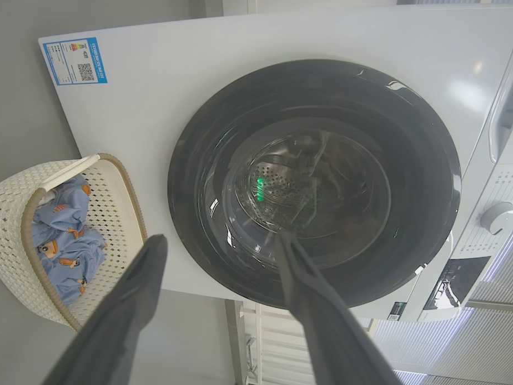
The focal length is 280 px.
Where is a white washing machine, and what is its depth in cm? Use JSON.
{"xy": [358, 128], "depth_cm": 39.6}
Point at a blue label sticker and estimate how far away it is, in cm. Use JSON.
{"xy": [74, 58], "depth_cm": 44.2}
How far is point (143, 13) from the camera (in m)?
0.749
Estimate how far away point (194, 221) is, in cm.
52.5
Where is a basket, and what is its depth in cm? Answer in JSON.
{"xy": [5, 207], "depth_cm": 36.0}
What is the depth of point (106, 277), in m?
0.574
